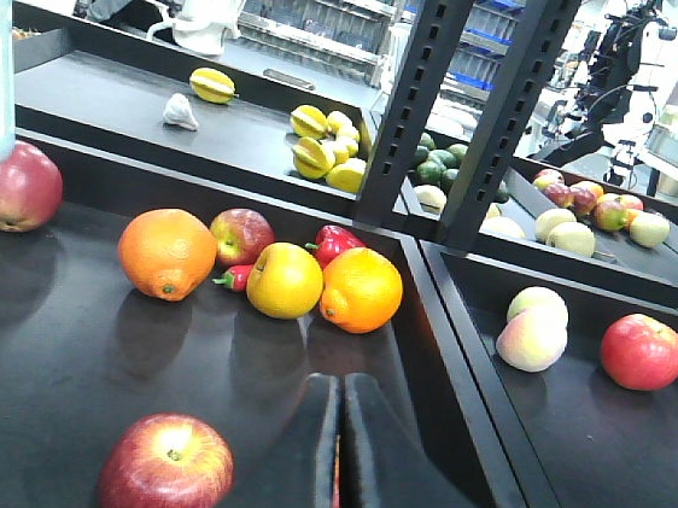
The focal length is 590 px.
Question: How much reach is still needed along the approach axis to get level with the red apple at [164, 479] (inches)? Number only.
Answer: 6.9

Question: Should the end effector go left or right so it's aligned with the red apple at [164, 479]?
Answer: left

